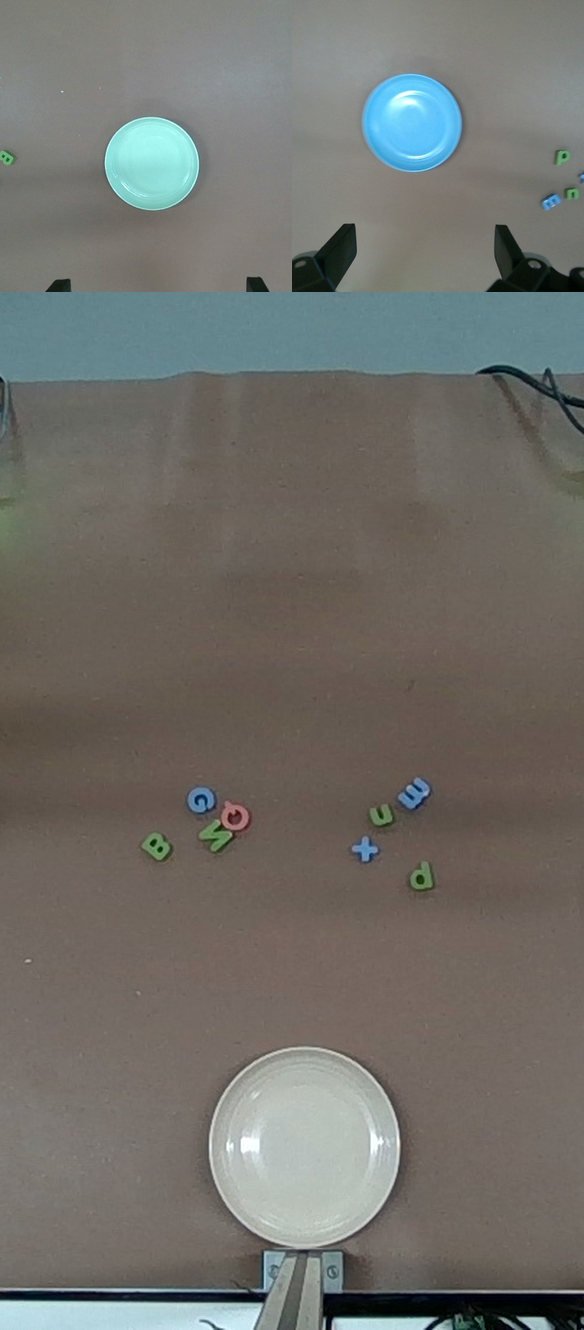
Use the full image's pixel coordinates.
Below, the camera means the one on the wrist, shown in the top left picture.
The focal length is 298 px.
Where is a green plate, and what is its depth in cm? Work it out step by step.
Position in the image: (151, 162)
Edge pixels: (104, 164), (198, 164)
Apparent size = 198 - 104 = 94 px
True size ≈ 19.9 cm
Depth = focal length · true size / apparent size = 298 · 19.9 / 94 = 63.1 cm
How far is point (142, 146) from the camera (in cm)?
63.9
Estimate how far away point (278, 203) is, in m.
0.652
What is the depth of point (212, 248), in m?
0.678
